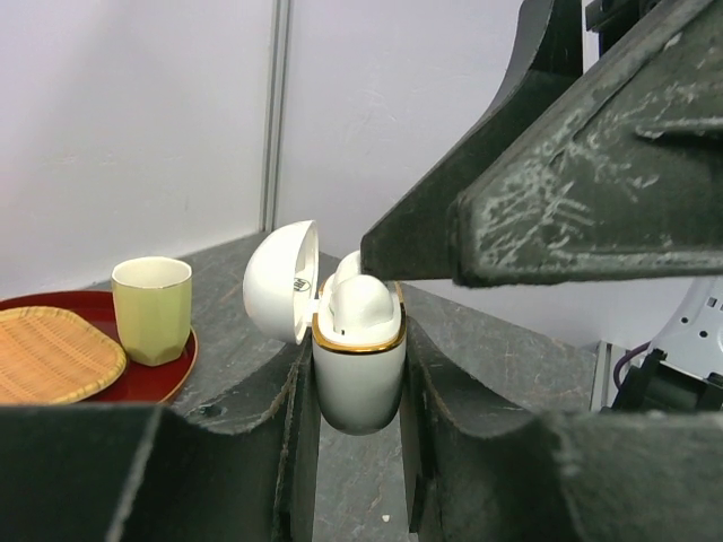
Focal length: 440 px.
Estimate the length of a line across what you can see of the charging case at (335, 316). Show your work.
Physical size: about 5.3 cm
Edge pixels: (273, 233), (398, 401)
Size in the image = sqrt((398 - 273)^2 + (401 - 233)^2) = 209 px
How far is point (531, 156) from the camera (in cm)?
6.4
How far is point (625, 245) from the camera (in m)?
0.07
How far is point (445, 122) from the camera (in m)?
0.77
